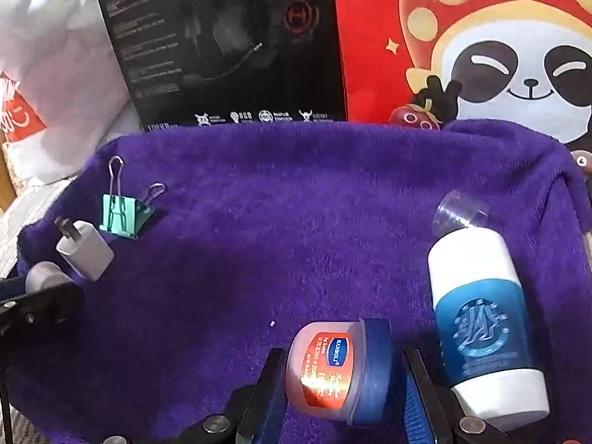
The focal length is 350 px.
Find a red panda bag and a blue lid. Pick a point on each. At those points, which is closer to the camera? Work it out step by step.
Red panda bag: at (554, 16), depth ≈ 12.0 cm
Blue lid: at (376, 389), depth ≈ 9.7 cm
Depths: 9.7 < 12.0
Closer to the camera: blue lid
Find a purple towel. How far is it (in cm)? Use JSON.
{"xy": [288, 227], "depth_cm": 18.7}
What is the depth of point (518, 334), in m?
0.102
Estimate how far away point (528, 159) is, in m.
0.161
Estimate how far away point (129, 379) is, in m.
0.138
